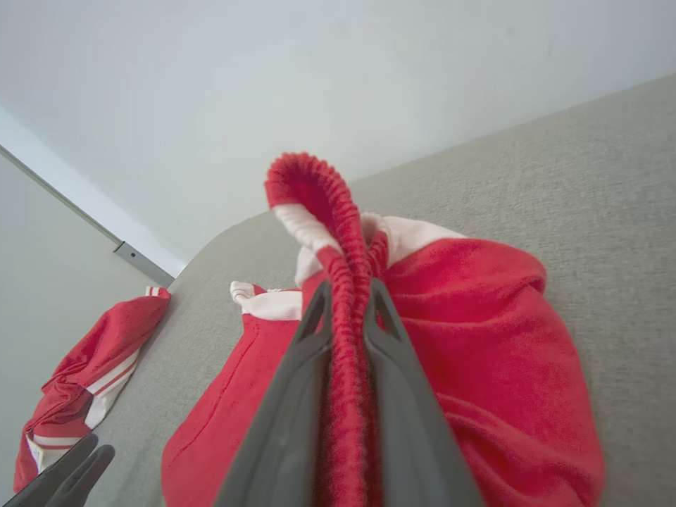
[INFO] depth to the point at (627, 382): 4.5 inches
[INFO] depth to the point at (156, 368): 14.5 inches
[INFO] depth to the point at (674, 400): 4.0 inches
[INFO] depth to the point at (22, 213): 36.8 inches
